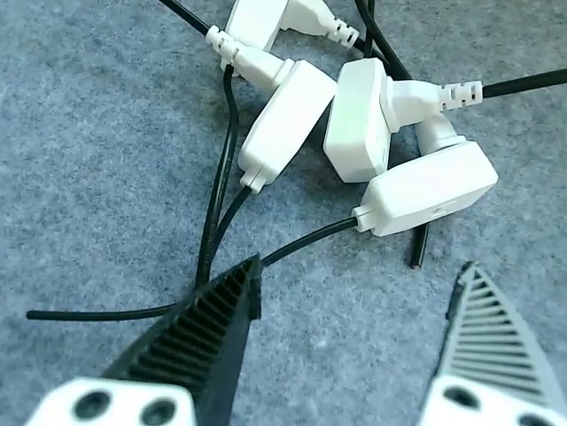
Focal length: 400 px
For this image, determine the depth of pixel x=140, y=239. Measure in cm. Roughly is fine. 17
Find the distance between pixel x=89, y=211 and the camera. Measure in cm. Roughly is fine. 17
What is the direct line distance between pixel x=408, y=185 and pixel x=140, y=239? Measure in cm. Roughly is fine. 11
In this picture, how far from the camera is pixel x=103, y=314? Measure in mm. 157
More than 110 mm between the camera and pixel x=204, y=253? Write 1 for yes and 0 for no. 1
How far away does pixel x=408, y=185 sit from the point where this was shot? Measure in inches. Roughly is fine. 6
